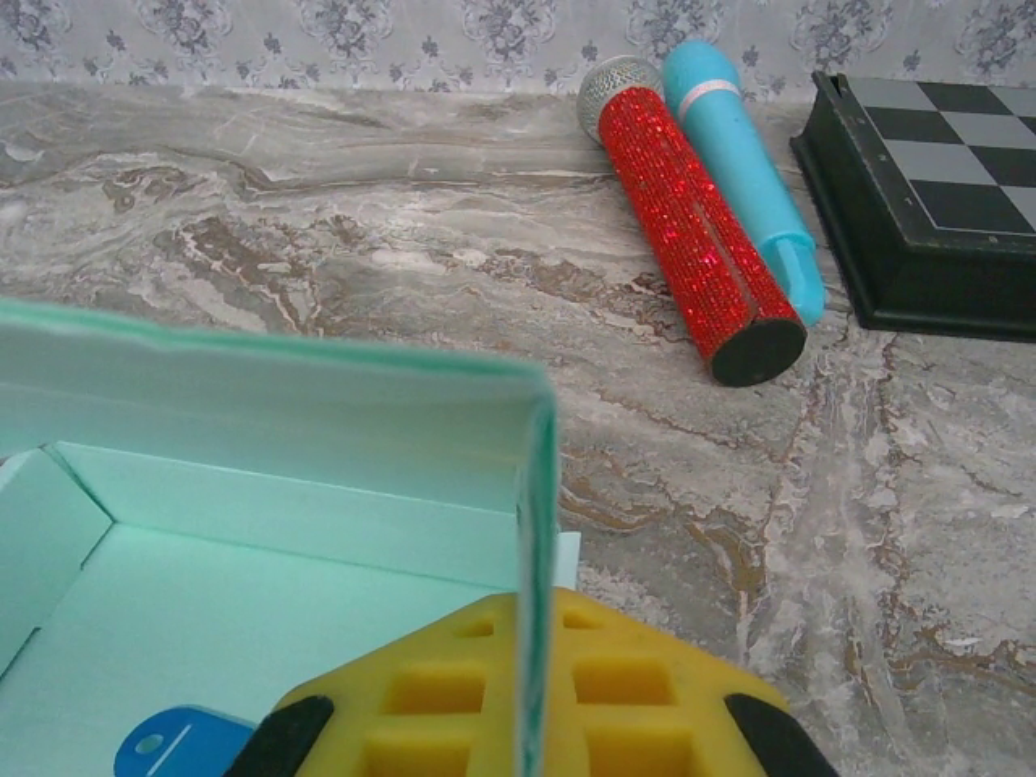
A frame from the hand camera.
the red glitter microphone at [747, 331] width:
4 centimetres
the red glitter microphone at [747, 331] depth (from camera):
23 centimetres
